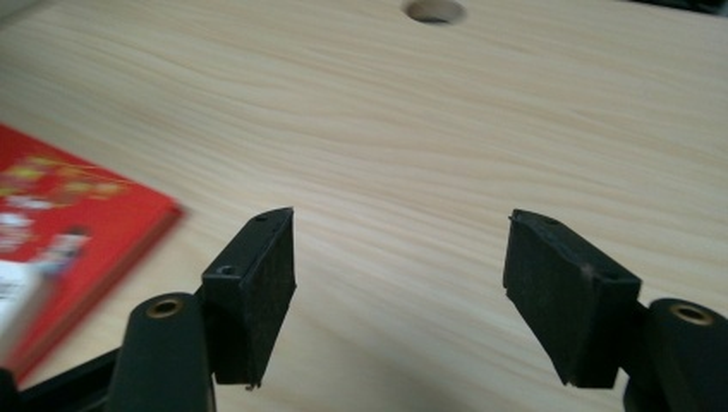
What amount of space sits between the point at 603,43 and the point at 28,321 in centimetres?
35.9

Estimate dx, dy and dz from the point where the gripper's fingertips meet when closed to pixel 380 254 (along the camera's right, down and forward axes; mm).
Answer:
(-1, 15, 50)

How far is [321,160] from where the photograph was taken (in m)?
0.197

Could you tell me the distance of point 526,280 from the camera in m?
0.088

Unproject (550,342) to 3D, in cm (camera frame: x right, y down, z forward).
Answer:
(4.0, 2.9, 7.9)

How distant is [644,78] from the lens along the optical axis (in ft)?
0.793

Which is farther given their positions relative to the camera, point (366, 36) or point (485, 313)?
point (366, 36)

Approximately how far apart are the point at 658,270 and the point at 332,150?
0.160m

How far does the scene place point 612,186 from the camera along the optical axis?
186 millimetres

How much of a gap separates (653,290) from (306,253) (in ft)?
0.475

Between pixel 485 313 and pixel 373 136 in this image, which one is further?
pixel 373 136

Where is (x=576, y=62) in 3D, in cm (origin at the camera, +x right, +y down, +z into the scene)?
(14.5, -9.8, 25.3)

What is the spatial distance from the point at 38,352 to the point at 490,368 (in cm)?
16.1

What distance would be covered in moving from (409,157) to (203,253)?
11.1cm

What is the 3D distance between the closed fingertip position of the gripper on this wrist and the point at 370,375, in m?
0.058

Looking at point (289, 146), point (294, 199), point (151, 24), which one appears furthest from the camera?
point (151, 24)

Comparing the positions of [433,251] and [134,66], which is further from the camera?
[134,66]

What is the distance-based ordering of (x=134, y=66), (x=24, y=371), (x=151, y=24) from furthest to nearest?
(x=151, y=24) → (x=134, y=66) → (x=24, y=371)

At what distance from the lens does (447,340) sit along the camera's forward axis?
0.140m

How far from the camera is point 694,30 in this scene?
27.9cm

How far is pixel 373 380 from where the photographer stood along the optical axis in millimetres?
132

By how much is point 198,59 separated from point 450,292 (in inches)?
8.98

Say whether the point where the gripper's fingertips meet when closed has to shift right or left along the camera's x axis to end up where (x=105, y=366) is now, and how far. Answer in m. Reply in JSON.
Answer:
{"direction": "left", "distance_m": 0.053}

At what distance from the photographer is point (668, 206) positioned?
0.178m

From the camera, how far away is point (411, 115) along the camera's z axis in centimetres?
21.9

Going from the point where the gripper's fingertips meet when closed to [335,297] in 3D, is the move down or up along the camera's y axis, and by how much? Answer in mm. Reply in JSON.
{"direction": "down", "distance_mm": 31}

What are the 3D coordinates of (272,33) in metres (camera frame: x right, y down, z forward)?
(-0.068, -0.129, 0.277)
